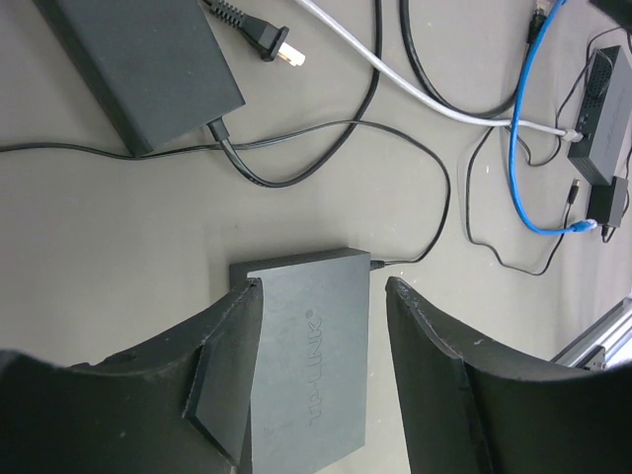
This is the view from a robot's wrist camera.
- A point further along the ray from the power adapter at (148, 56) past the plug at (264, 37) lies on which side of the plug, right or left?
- right
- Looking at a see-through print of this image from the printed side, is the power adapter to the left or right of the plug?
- left
